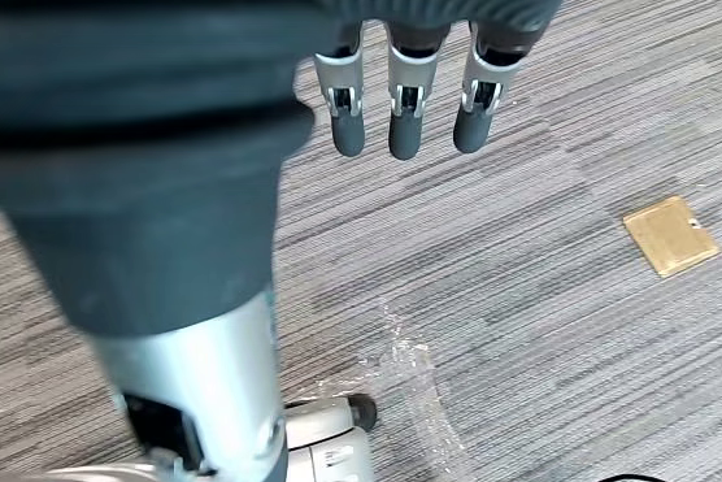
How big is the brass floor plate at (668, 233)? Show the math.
Actual span ≈ 12.5 cm
Endpoints: (650, 206), (691, 265)
Apparent span = √((691 - 650)² + (265 - 206)²) = 72 px
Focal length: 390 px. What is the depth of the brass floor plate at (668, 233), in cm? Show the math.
Distance from the camera = focal length × actual span / apparent span = 390 × 12.5 / 72 = 67.7 cm
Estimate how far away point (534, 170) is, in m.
0.775
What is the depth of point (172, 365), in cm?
9.9
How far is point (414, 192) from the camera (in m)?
0.774
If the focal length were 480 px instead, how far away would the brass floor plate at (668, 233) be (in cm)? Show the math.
Distance from the camera = focal length × actual span / apparent span = 480 × 12.5 / 72 = 83.3 cm
